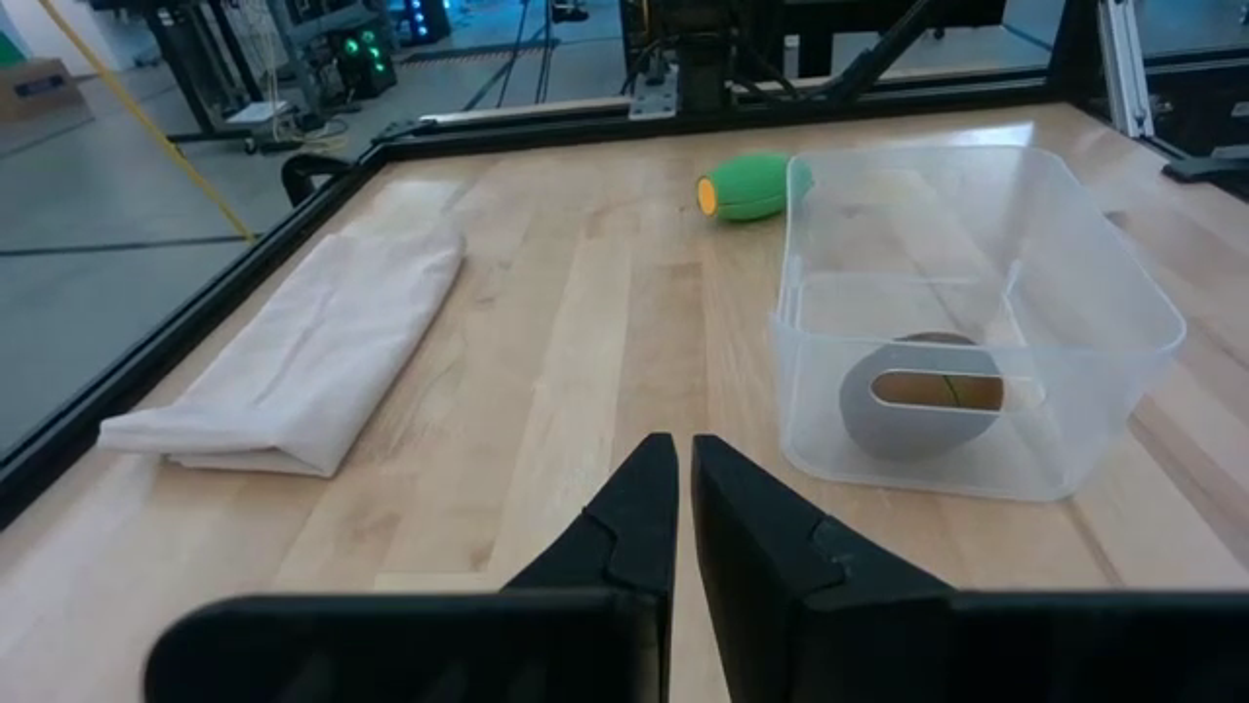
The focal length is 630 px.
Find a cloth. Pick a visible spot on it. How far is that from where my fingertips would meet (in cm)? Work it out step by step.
Where the fingertips would meet: pixel (688, 469), depth ~ 11.0 cm
Cloth: pixel (270, 413), depth ~ 33.3 cm
Forward = object depth - fingertip depth = 33.3 - 11.0 = 22.3 cm
Right of the fingertips ~ -20.1 cm
Down from the fingertips ~ 1.0 cm
Total distance = sqrt(forward**2 + right**2 + down**2) = sqrt(22.3**2 + (-20.1)**2 + 1.0**2) = 30.0 cm
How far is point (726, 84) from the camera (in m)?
0.659
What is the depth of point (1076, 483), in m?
0.249
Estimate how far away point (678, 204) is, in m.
0.524
